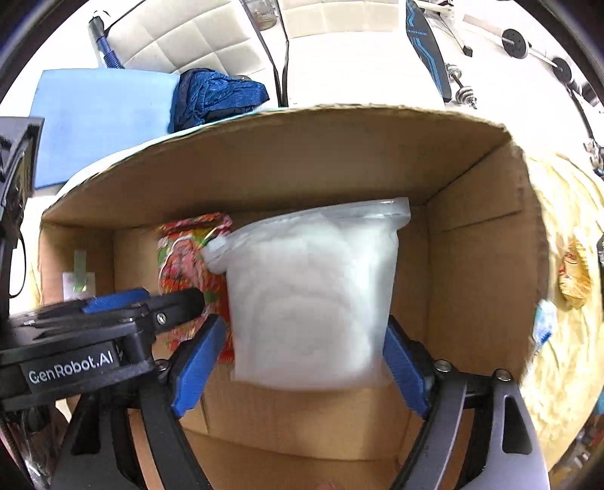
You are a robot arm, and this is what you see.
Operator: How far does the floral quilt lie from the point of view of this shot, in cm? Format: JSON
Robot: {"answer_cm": null}
Operator: So how far is the dark blue cloth at (x=215, y=94) from the spot at pixel (x=217, y=333), in cm? Format: JSON
Robot: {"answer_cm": 57.0}
Operator: Is the spot at pixel (x=322, y=313) out past 5 cm from the camera? Format: JSON
Robot: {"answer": true}
